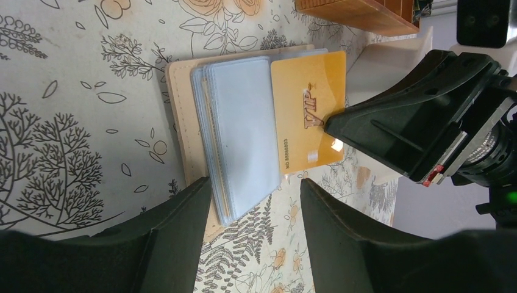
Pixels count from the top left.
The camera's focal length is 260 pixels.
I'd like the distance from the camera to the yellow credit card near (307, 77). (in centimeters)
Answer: roughly 17.4 centimeters
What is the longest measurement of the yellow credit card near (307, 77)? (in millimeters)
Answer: roughly 83 millimeters
